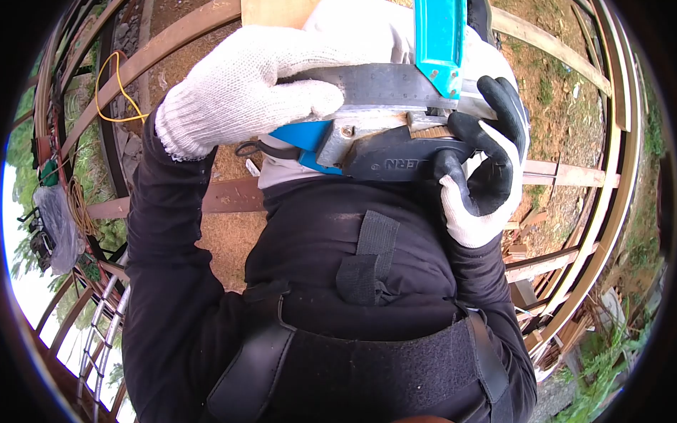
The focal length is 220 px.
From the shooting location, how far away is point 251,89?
0.367 feet

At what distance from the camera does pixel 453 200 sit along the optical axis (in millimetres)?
152

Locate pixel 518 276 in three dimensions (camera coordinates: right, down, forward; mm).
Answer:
(909, 336, 790)

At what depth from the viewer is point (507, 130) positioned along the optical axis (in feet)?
0.411

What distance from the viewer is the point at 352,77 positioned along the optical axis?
0.148 meters

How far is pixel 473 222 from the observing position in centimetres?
15.8

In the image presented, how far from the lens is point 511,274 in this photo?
0.780m

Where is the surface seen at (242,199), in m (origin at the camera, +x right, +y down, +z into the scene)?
(-0.248, -0.029, 0.530)

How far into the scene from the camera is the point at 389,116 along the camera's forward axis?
165 mm

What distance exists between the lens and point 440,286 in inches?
8.70

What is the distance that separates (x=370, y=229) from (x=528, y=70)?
1.898 m

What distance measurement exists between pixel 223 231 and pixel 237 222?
234 millimetres

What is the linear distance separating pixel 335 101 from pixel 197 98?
103 mm

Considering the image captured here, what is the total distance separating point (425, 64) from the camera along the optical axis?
12.6cm

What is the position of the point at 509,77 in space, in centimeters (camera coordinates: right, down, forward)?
(26.6, -20.7, 21.1)
